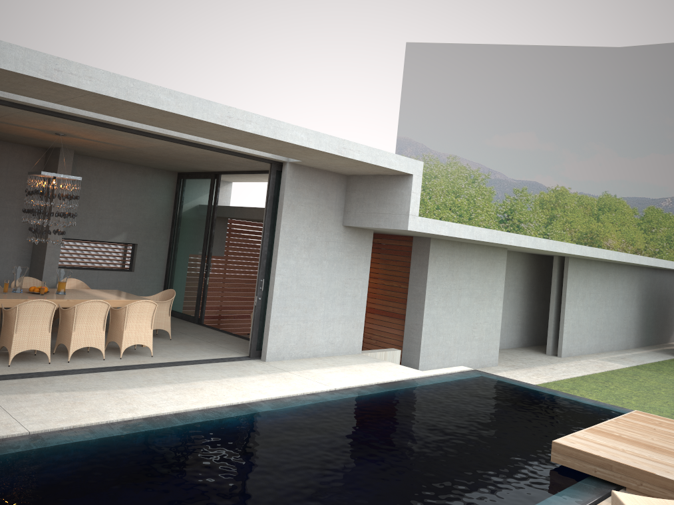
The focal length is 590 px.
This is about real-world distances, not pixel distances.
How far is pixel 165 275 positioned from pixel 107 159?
296 centimetres

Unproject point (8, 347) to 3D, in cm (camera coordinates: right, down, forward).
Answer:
(-422, 121, 770)

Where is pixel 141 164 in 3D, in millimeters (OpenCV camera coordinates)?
(-4214, -1898, 12551)

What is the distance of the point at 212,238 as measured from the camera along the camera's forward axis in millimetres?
12479

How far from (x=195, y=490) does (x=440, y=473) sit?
7.39 feet

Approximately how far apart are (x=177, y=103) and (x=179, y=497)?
4012mm

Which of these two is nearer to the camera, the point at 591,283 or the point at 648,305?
the point at 591,283

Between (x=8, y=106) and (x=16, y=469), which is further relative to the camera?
(x=8, y=106)

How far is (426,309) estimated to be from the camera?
499 inches

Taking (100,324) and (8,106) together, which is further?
(100,324)

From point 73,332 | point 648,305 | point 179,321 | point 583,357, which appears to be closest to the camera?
point 73,332

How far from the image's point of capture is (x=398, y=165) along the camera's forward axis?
9291 millimetres

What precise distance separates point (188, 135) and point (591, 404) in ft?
23.6

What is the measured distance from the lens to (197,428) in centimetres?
618

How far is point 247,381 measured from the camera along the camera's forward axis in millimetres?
8256

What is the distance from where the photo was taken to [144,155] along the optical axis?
10.8m

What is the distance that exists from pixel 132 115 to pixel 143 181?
633cm

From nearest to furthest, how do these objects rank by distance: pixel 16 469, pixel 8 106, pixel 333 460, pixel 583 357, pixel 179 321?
pixel 16 469 < pixel 333 460 < pixel 8 106 < pixel 179 321 < pixel 583 357

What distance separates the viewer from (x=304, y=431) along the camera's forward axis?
21.1 ft

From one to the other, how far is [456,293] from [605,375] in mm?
5266

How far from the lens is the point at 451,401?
8.40 meters

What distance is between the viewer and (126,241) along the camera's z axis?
1281 centimetres

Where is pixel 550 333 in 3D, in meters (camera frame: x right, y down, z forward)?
(6.40, 2.43, 17.91)
